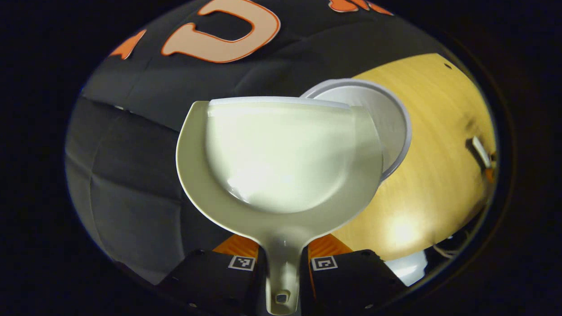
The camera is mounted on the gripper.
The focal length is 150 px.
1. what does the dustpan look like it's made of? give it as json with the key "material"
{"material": "plastic"}
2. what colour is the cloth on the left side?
black
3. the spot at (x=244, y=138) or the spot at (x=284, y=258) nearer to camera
The spot at (x=284, y=258)
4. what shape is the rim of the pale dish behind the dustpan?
round
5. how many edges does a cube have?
a cube has 12 edges.
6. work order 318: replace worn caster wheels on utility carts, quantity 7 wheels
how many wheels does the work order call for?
it calls for 7 wheels.
